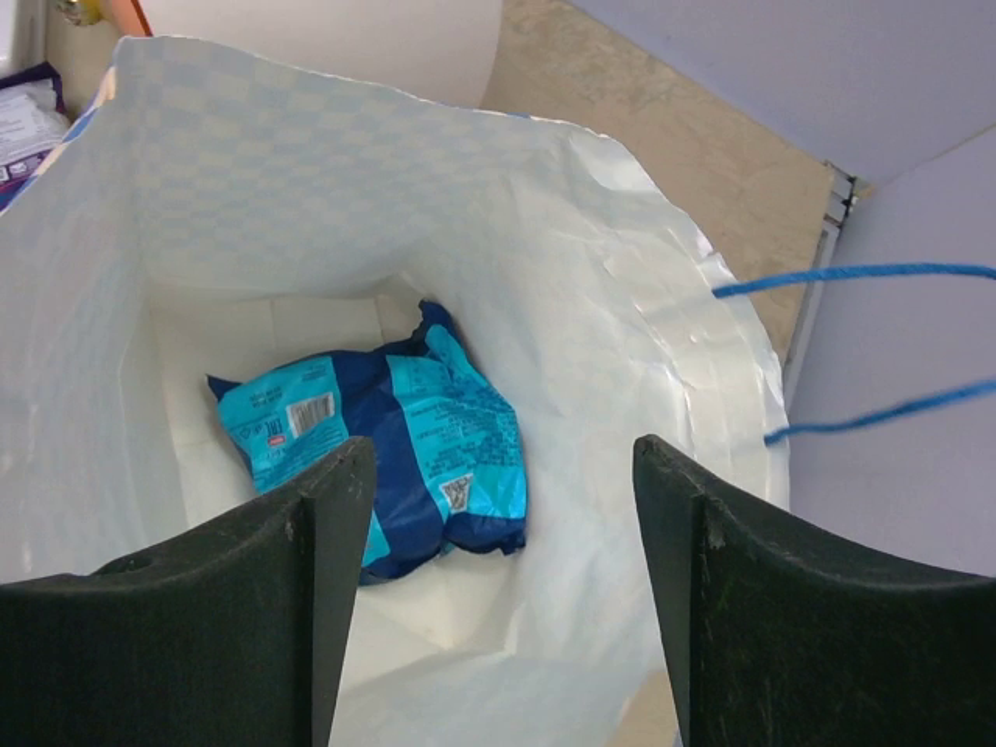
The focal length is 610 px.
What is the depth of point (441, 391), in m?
0.400
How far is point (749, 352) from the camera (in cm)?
29.2
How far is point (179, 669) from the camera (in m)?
0.062
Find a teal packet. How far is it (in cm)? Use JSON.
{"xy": [389, 452], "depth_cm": 38.0}
